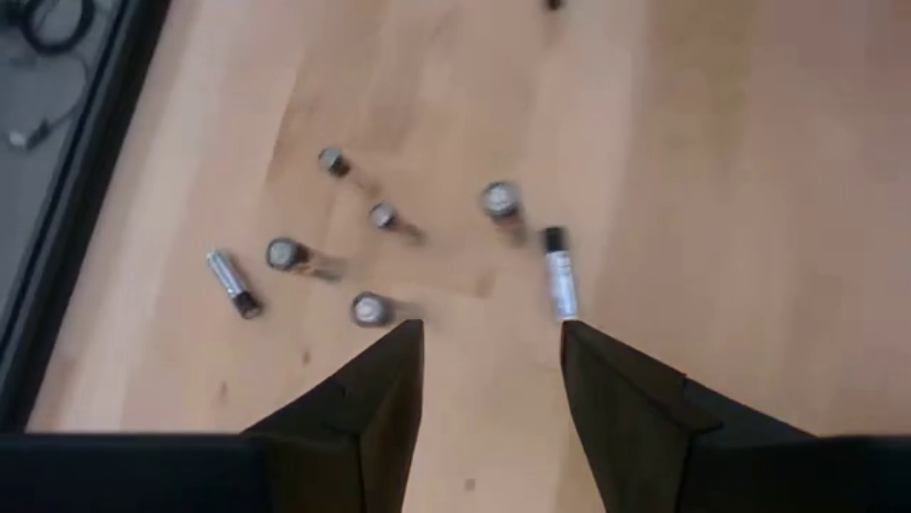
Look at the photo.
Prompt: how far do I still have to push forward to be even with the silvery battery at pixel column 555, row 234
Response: 10.2 cm.

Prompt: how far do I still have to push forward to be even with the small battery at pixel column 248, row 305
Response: 11.9 cm.

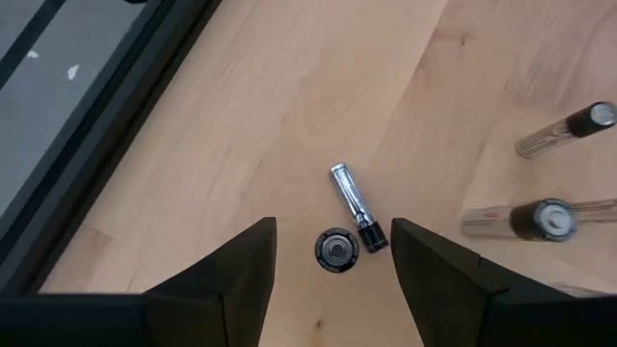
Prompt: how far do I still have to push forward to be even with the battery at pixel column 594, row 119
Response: 1.4 cm.

